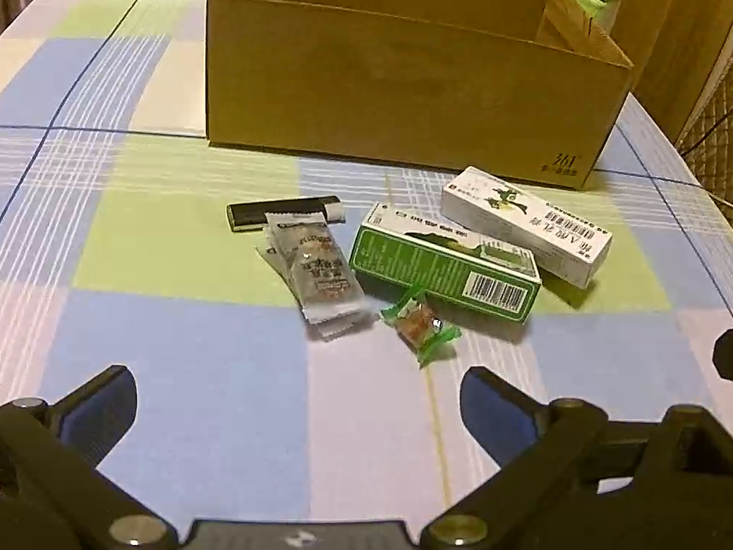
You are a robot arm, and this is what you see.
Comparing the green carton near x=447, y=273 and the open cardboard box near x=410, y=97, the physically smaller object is the green carton.
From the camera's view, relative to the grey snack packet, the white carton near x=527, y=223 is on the right.
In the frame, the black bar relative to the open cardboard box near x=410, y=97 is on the left.
